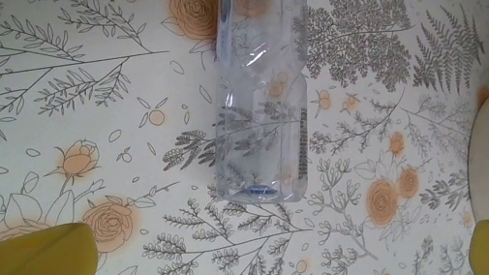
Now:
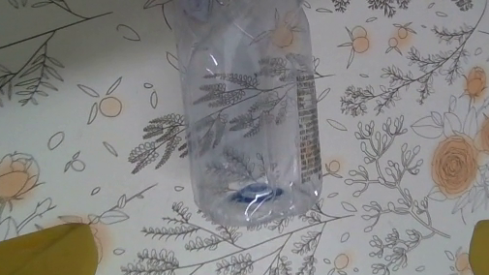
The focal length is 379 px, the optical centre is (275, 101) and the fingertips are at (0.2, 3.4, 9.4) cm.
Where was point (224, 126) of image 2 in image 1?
[230, 145]
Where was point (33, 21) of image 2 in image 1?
[116, 47]
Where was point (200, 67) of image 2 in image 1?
[221, 100]
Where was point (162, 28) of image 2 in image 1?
[199, 68]
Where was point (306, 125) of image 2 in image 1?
[287, 153]
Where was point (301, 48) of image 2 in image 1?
[287, 99]
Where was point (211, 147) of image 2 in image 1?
[220, 159]
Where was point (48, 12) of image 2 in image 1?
[127, 43]
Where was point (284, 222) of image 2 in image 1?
[264, 227]
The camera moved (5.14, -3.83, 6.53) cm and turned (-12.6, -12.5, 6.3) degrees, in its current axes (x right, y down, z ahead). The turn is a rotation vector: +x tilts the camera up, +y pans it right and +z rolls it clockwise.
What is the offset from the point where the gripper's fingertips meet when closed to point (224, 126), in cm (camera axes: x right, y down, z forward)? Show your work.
Same point in image 1: (230, 145)
Lens distortion: small
With the camera's turn undone = (230, 145) rotated by (12.6, 12.5, -6.3) degrees = (314, 61)
Shift in x = 314 - 224 = 90 px
Pixels from centre = 314 - 275 = 39 px
Depth = (focal length * move right - pixels from centre * move ahead) / shift = (379 * 5.14 - 39 * 6.53) / 90 = (1948.06 - 254.67) / 90 = 1693.39 / 90 = 18.8 cm
Right of the camera = (x - centre x) * depth / focal length = (224 - 275) * 18.8 / 379 = -2.5 cm
Down from the camera = (y - centre y) * depth / focal length = (126 - 101) * 18.8 / 379 = 1.2 cm
From the fingertips = (right, down, depth) - fingertips = (-2.5, 1.2, 18.8) - (0.2, 3.4, 9.4) = (-2.7, -2.2, 9.4) cm
Would closing now pinch that exact spot? no
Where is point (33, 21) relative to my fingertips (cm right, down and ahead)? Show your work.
Same point in image 1: (116, 47)
Lens distortion: small
With the camera's turn undone = (116, 47) rotated by (12.6, 12.5, -6.3) degrees = (192, -22)
Shift in x = 192 - 33 = 159 px
Pixels from centre = 192 - 275 = -83 px
Depth = (focal length * move right - pixels from centre * move ahead) / shift = (379 * 5.14 - (-83) * 6.53) / 159 = (1948.06 - (-541.99)) / 159 = 2490.05 / 159 = 15.7 cm
Right of the camera: about -10.2 cm
Down from the camera: about -3.3 cm
From the fingertips = (right, down, depth) - fingertips = (-10.2, -3.3, 15.7) - (0.2, 3.4, 9.4) = (-10.4, -6.7, 6.3) cm
Would closing now pinch that exact spot? no
